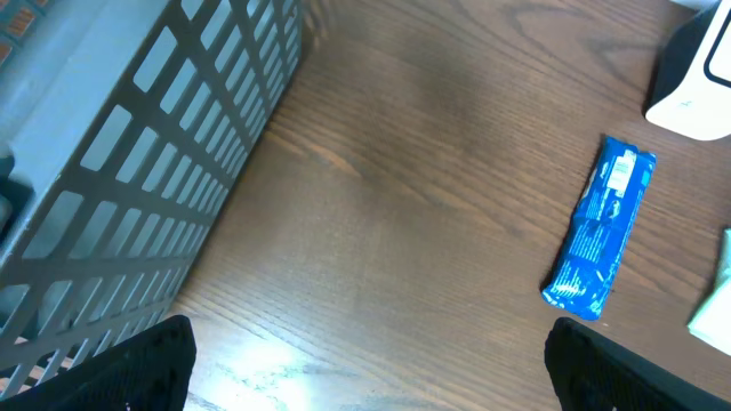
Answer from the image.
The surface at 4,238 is 26.3 cm above the table.
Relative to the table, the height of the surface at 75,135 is 26.4 cm.
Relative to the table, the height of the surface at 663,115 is 1.6 cm.
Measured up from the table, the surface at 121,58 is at 25.6 cm.
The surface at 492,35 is 0.0 cm above the table.
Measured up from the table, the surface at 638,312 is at 0.0 cm.
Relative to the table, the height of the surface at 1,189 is 27.1 cm.
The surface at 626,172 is 3.1 cm above the table.
